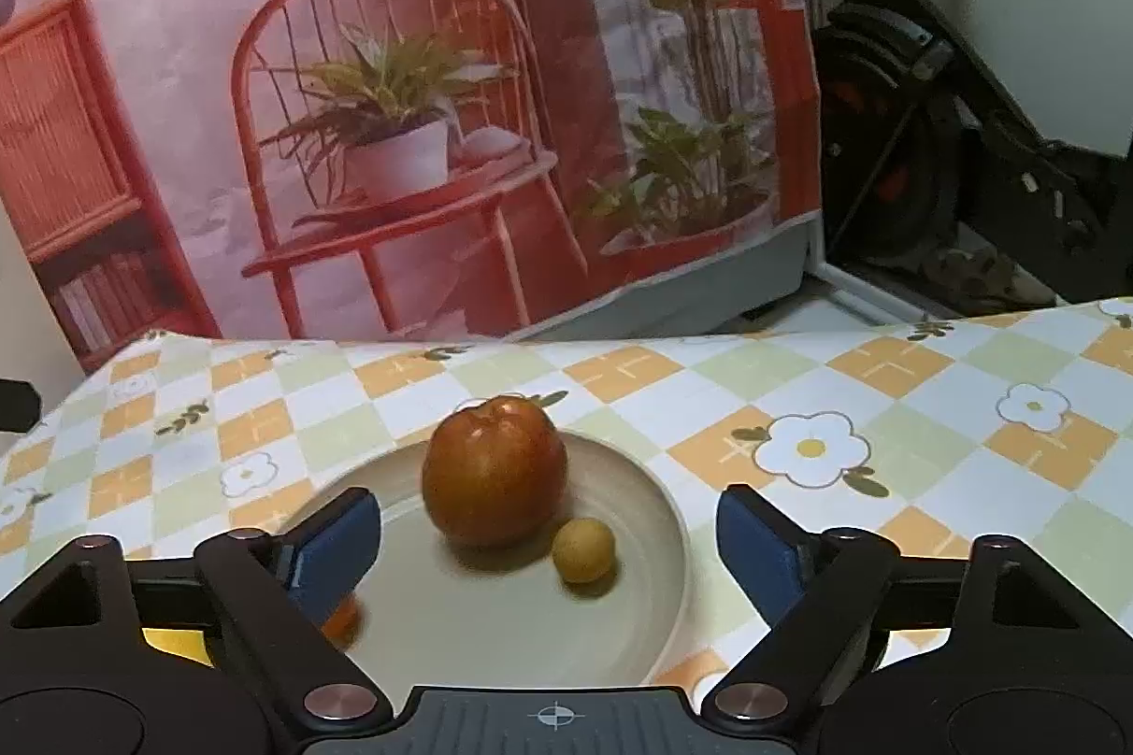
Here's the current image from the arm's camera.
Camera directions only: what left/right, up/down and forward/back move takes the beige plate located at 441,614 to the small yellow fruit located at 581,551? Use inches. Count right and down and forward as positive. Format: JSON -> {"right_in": 2.3, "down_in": -1.3, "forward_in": -0.4}
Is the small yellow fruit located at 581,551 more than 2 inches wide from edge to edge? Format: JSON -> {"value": false}
